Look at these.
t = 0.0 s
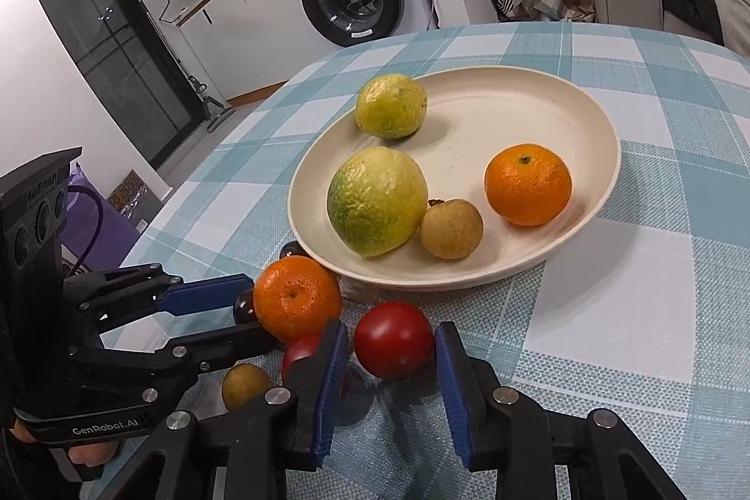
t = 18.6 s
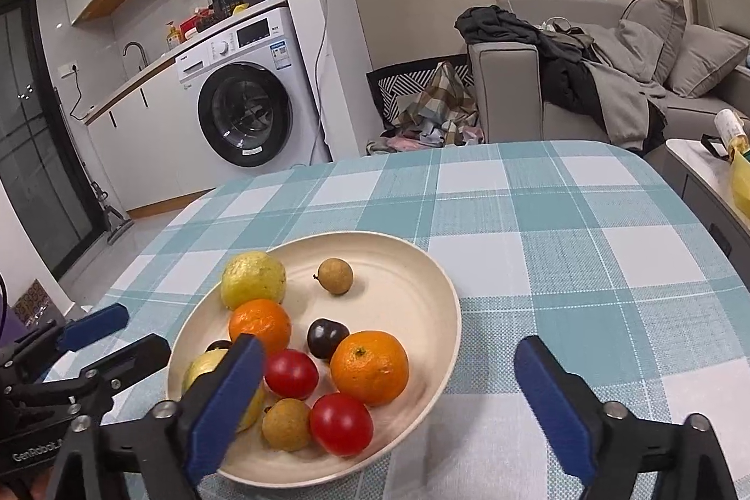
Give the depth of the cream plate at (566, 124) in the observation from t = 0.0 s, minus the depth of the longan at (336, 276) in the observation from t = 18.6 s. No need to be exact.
-2 inches
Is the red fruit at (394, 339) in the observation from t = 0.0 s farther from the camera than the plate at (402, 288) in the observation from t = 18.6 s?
nope
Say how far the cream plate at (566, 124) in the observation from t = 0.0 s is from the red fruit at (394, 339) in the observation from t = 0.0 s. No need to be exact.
7 inches
